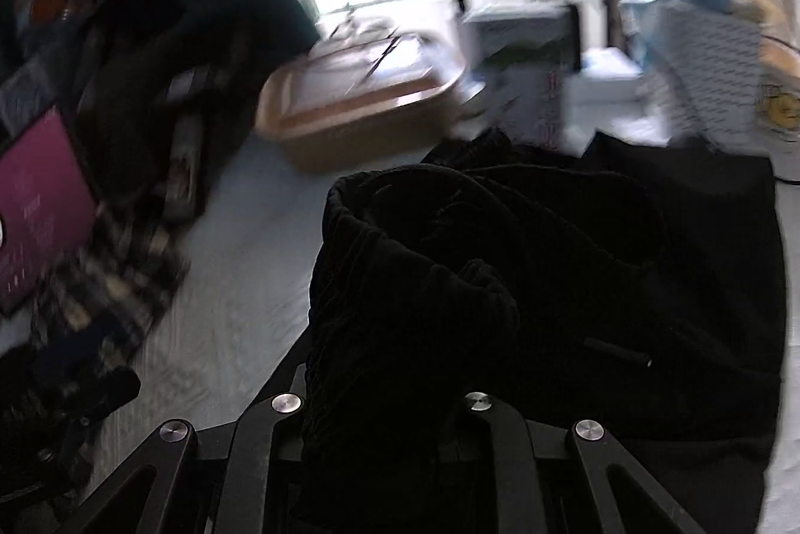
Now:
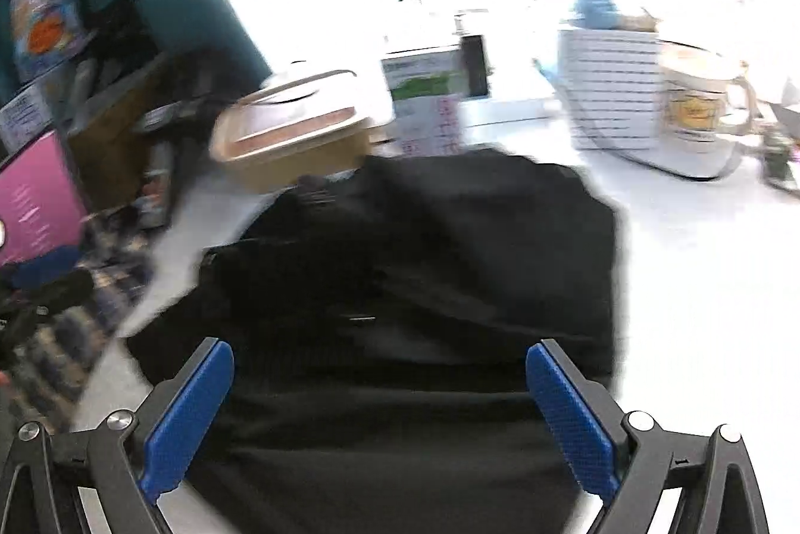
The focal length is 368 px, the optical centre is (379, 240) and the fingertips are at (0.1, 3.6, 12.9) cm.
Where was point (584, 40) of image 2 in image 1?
[697, 23]
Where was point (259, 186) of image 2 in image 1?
[311, 167]
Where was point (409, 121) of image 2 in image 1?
[501, 95]
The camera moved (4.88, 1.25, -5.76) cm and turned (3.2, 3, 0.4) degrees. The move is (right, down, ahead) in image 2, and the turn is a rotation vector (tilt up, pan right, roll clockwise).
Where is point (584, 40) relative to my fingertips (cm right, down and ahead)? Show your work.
Match in image 1: (697, 23)
Lens distortion: too large to triangulate
Depth by eye ≈ 21.9 cm
Right of the camera ≈ 15.7 cm
Down from the camera ≈ -15.3 cm
Offset = (right, down, depth) - fingertips = (15.7, -15.3, 21.9) - (0.1, 3.6, 12.9) = (15.6, -18.9, 9.0) cm
Is that point where the fingertips would close? no
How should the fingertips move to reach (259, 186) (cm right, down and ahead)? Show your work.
Match in image 1: (311, 167)
Lens distortion: too large to triangulate
Depth by eye ≈ 34.6 cm
Right of the camera ≈ -11.7 cm
Down from the camera ≈ -5.4 cm
Offset = (right, down, depth) - fingertips = (-11.7, -5.4, 34.6) - (0.1, 3.6, 12.9) = (-11.8, -9.0, 21.7) cm
Is that point where the fingertips would close? no
